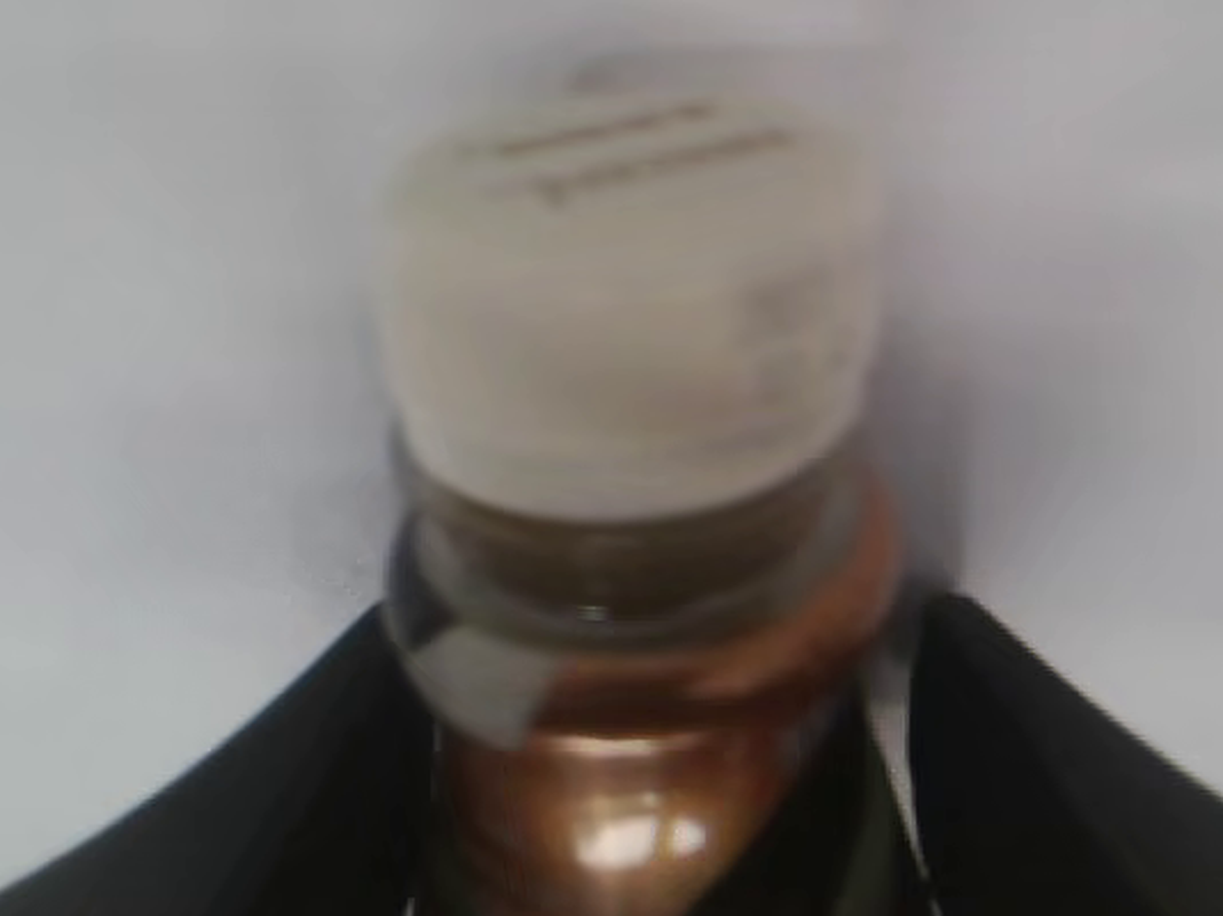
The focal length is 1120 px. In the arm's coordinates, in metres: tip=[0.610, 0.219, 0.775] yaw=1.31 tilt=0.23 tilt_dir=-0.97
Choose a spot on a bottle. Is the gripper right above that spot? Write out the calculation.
Bottle: pixel (630, 743)
Going straight down, the gripper lands at: (683, 633)
Offset right in the picture ≈ 0.001 m
Offset up in the picture ≈ 0.024 m (measured in the arm's xy plane; from this camera angle, the point appears below the landing spot)
Picture right, in the arm's axes = (cos(yaw), sin(yaw)) = (cos(1.31), sin(1.31)) = (0.258, 0.966)
Picture up, in the arm's axes = (-sin(yaw), cos(yaw)) = (-0.966, 0.258)
Move = offset right × picture right + offset up × picture up = 0.001 × (0.258, 0.966) + 0.024 × (-0.966, 0.258) = (-0.023, 0.007) m
Goal = tip + move = (0.610, 0.219) + (-0.023, 0.007) = (0.587, 0.226) m
Length of the move = √((-0.023)² + 0.007²) = 0.024 m
Lined up (within 0.02 m)? 0.024 ≥ 0.02, so no
